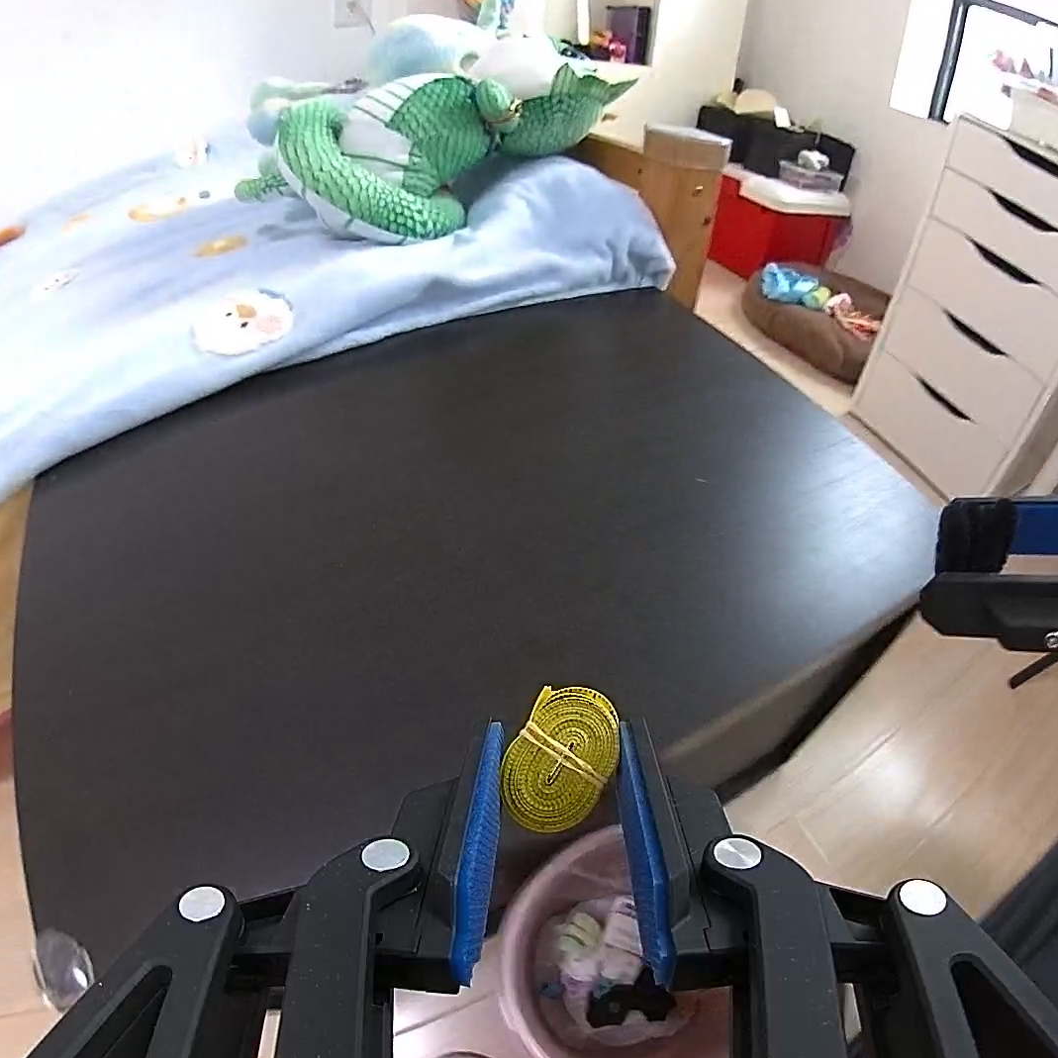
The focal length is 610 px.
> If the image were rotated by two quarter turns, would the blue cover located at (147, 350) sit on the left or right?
right
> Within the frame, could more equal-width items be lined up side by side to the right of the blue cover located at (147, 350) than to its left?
yes
